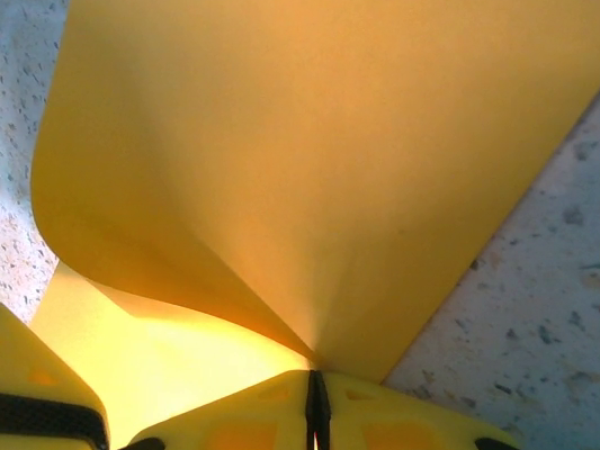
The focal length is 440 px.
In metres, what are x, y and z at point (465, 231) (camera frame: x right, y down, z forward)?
(0.024, 0.001, 0.064)

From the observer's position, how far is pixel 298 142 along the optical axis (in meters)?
0.076

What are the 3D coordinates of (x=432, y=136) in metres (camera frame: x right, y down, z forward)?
(0.019, -0.013, 0.062)

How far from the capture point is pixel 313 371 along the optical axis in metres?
0.086

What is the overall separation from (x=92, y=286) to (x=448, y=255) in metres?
0.113

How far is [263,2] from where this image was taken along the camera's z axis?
71 mm

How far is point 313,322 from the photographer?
0.087m

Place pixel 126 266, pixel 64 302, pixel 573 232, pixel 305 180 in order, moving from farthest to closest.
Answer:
1. pixel 64 302
2. pixel 126 266
3. pixel 305 180
4. pixel 573 232

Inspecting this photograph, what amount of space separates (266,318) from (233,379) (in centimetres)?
2.5

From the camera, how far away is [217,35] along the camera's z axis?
78mm

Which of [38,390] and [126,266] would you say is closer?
[38,390]

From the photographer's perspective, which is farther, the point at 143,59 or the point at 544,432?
the point at 143,59

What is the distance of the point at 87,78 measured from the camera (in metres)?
0.104

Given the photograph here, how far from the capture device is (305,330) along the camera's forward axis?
89mm

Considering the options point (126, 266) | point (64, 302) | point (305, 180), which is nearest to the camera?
point (305, 180)

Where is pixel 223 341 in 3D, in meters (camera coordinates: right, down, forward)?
(-0.018, 0.028, 0.107)

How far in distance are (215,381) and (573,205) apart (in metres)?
0.093

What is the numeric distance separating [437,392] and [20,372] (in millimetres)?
76

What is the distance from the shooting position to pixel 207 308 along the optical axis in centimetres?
10.6

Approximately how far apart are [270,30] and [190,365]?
0.087 metres

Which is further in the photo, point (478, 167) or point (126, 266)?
point (126, 266)

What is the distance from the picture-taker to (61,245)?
0.444 ft

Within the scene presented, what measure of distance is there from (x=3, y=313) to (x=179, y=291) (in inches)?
1.45
